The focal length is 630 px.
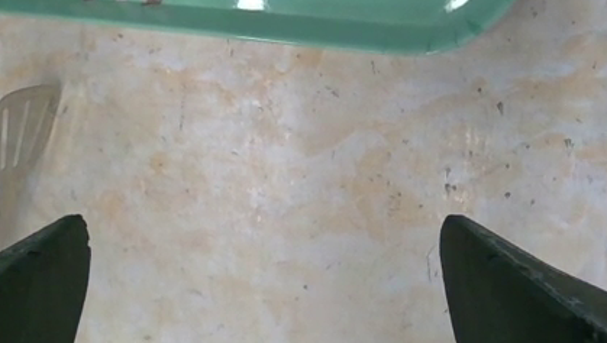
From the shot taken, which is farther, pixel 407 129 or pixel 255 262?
pixel 255 262

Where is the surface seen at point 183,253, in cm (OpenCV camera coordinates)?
(-6.8, 4.6, 35.3)

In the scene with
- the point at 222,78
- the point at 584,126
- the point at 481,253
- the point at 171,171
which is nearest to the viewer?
the point at 481,253

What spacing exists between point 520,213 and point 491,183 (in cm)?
1.7

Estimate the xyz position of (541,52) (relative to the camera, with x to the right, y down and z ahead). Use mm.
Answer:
(93, -47, 246)

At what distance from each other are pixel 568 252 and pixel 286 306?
141mm

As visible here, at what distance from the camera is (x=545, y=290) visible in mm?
98

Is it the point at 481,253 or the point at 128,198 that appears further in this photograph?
the point at 128,198

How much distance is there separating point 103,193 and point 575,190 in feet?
0.834

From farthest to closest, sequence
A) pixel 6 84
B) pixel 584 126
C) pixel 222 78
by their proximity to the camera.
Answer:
pixel 6 84 → pixel 222 78 → pixel 584 126

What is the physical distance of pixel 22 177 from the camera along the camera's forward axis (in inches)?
14.94

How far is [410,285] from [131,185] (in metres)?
0.166

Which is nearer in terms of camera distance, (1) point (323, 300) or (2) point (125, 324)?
(1) point (323, 300)

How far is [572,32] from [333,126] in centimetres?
10.8

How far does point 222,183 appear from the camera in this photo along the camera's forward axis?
0.328m

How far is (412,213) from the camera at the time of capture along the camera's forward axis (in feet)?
0.942

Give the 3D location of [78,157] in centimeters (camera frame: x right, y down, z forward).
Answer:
(-13.4, -0.9, 36.9)

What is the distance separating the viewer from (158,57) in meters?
0.326

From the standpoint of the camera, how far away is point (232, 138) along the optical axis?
0.318 m

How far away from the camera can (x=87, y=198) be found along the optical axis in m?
0.375

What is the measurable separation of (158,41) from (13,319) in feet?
0.790

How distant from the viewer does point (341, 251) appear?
0.308 meters

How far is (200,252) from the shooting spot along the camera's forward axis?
0.347 metres
